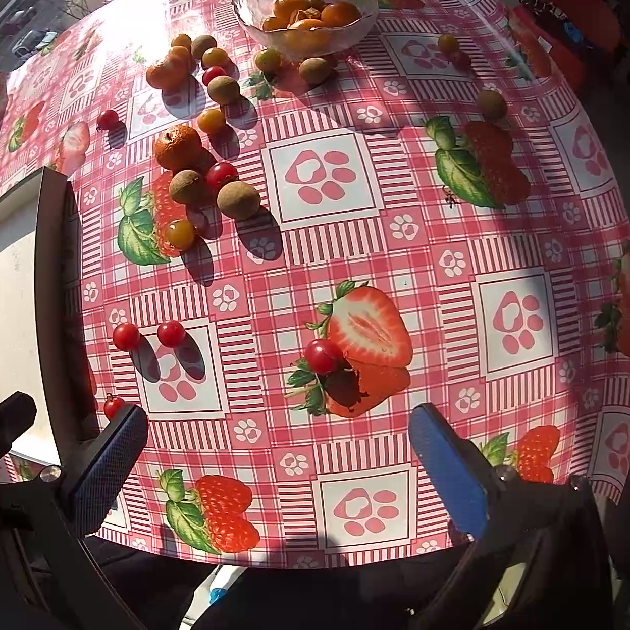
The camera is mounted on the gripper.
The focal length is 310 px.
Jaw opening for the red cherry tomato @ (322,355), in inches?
~0.8 in
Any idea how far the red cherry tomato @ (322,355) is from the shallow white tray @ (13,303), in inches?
~13.2 in
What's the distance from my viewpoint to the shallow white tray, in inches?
~10.1 in
